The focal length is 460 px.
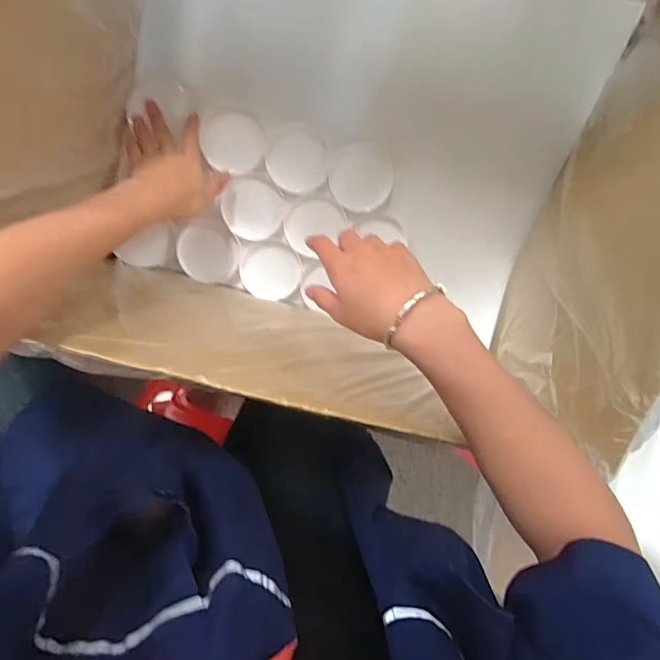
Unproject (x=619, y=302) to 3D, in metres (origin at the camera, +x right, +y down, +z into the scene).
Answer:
(0.248, -0.023, 0.392)

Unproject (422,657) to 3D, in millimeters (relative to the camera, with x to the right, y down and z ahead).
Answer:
(49, 174, 244)

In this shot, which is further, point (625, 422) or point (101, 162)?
point (101, 162)

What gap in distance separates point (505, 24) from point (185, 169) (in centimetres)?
40.1

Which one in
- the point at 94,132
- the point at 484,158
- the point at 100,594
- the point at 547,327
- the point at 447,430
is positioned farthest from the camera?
the point at 484,158

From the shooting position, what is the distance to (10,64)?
321 millimetres

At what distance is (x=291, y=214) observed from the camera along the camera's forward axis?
56.7cm

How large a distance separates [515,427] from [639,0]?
18.28 inches

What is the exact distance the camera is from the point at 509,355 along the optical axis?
0.558 meters

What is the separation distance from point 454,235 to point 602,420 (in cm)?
30.0

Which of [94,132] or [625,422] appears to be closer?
[625,422]

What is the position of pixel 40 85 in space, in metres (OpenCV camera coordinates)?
(-0.224, -0.190, 0.355)

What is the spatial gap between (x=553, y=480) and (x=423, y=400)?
11.6cm

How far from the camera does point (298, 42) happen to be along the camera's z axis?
20.34 inches

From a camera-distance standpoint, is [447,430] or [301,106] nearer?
[447,430]

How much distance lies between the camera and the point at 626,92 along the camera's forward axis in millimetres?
443

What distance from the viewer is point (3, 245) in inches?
10.81

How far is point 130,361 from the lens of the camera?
0.327 metres

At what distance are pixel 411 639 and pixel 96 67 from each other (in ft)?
1.692

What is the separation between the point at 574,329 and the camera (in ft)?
1.469

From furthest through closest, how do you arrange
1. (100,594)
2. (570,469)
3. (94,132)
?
(94,132), (570,469), (100,594)

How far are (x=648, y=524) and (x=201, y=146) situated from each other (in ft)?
3.027

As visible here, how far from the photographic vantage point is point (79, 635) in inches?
8.76
